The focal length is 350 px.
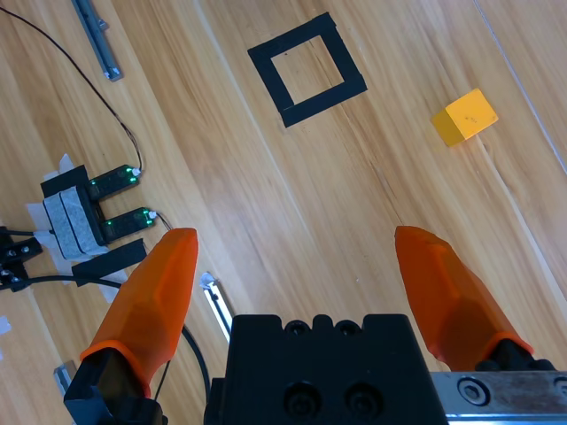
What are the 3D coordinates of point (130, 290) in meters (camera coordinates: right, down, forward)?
(-0.046, 0.021, 0.104)

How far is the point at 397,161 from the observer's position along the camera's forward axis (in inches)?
15.17

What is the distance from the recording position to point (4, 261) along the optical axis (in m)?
0.374

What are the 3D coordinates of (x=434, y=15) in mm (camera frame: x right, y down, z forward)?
(172, -232, 390)

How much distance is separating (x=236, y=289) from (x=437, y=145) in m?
0.275

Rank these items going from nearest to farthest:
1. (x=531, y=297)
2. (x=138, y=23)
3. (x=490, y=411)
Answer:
(x=490, y=411)
(x=531, y=297)
(x=138, y=23)

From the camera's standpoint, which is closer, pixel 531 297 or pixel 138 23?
pixel 531 297

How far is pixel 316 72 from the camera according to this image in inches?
15.45

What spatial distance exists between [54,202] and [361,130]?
0.350 metres

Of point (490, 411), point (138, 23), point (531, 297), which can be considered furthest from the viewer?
point (138, 23)

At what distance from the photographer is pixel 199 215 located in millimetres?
390

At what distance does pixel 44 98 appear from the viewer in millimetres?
401

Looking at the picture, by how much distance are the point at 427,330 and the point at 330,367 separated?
2.46 inches

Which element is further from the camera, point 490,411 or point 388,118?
point 388,118

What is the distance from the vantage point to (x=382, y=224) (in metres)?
0.383

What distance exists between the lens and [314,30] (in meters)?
0.394

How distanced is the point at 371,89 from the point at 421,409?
1.246 ft

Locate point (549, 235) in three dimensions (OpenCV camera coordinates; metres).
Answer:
(0.292, 0.017, 0.376)

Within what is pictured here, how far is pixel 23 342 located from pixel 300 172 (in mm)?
368

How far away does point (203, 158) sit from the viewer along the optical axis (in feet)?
1.288

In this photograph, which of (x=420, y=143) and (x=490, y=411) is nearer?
(x=490, y=411)

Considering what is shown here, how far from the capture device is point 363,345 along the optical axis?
0.253 ft

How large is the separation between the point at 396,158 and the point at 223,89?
0.688ft
